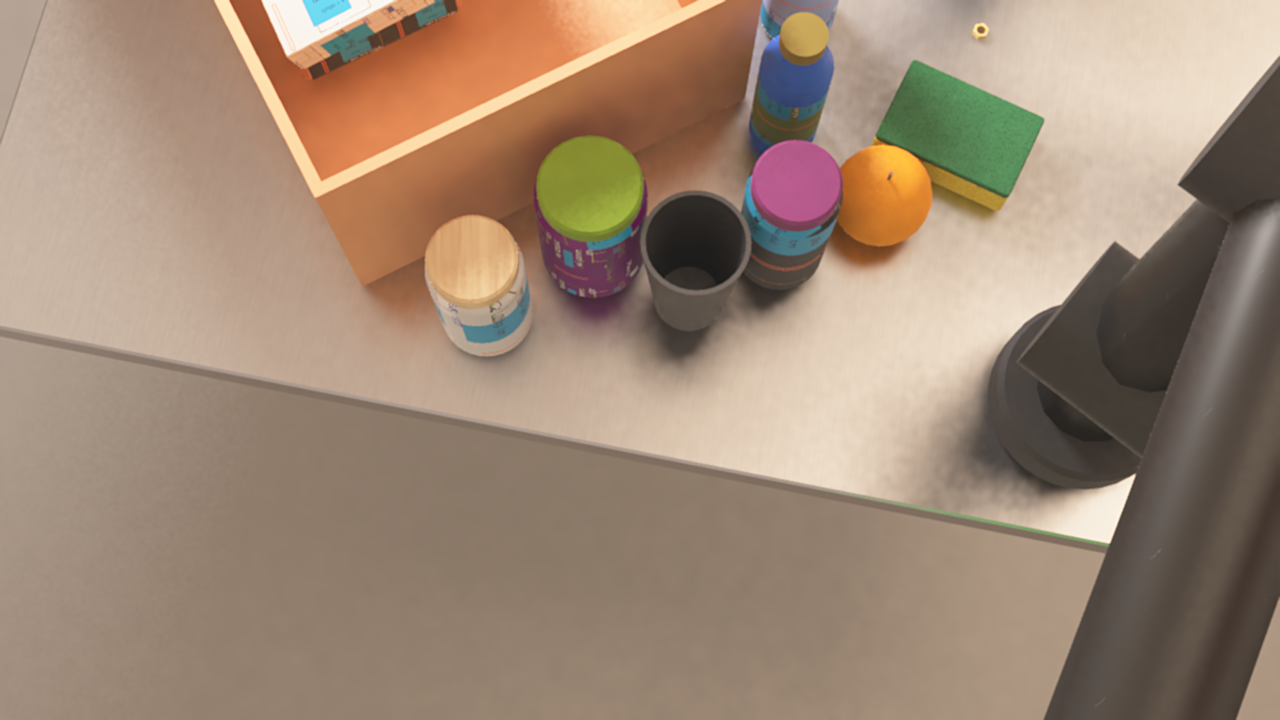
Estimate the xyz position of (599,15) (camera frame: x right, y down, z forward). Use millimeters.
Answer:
(-29, -247, 1132)

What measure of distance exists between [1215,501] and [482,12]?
2.212ft

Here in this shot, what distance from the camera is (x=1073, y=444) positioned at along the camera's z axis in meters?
1.021

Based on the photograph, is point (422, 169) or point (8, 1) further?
point (8, 1)

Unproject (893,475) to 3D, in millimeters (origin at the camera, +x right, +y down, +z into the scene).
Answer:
(169, 77, 1050)

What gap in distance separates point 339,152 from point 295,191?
0.041m

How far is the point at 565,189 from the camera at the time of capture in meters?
0.967

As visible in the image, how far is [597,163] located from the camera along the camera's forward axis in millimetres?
972

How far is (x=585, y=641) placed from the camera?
1826mm

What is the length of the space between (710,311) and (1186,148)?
370mm

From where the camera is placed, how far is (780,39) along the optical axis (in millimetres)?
979

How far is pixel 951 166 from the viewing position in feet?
3.523

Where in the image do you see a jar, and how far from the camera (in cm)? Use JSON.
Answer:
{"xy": [591, 215], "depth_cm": 96.3}

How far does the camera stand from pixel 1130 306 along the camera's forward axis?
857 millimetres

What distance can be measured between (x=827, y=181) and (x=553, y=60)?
0.258 meters

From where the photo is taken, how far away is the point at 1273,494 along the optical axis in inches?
25.27

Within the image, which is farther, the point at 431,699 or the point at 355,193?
the point at 431,699

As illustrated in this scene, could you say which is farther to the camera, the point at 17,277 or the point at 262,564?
the point at 262,564
